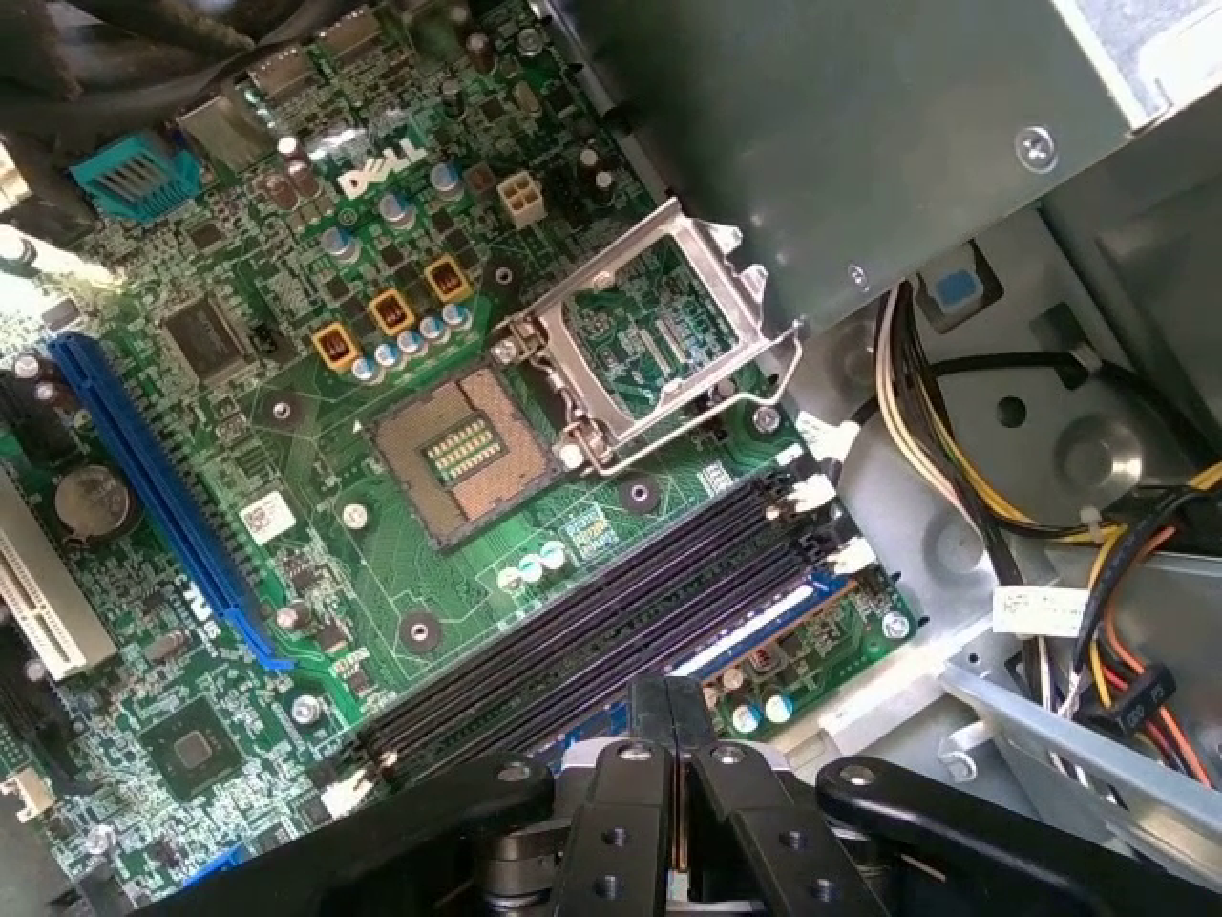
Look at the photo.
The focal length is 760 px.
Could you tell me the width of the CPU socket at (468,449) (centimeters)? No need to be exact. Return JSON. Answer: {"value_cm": 4}
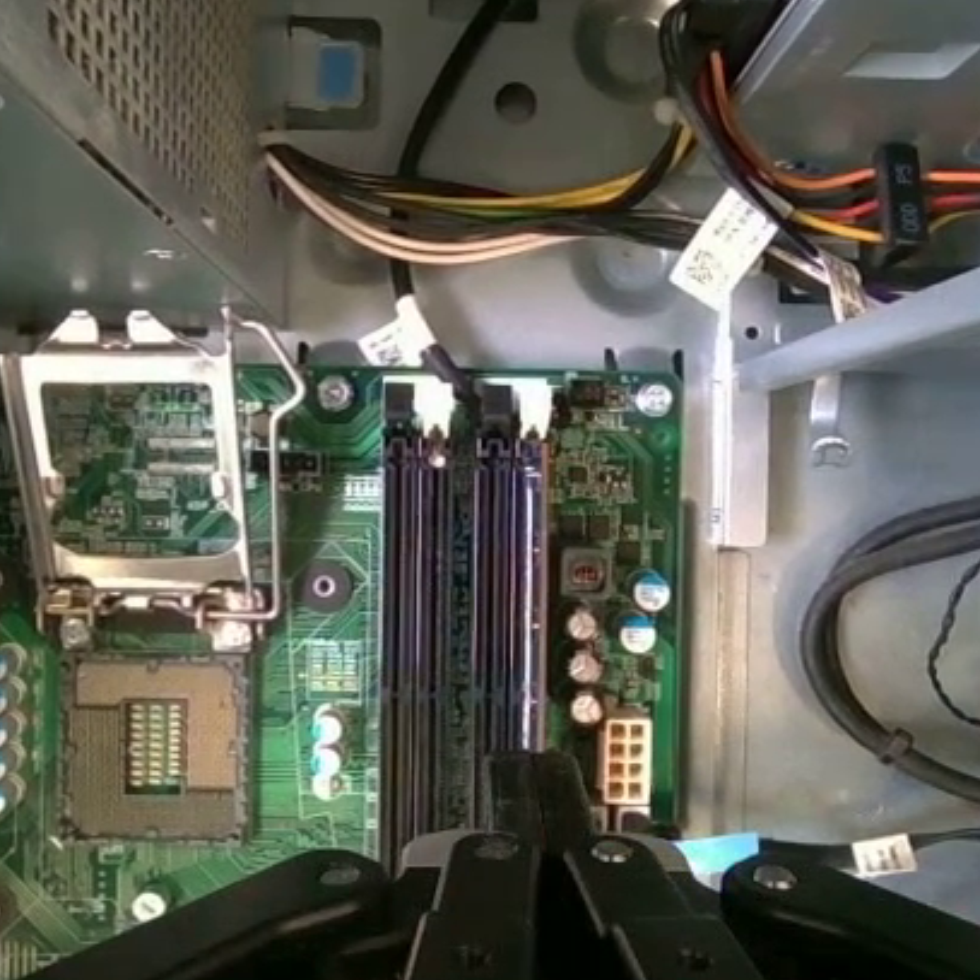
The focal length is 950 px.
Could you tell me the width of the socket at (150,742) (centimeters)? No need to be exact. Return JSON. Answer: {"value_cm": 4}
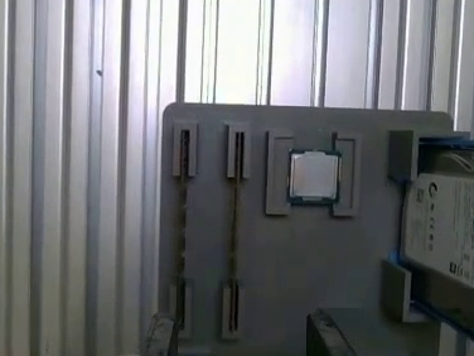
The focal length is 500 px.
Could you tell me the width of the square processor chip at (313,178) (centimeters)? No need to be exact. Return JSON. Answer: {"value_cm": 3}
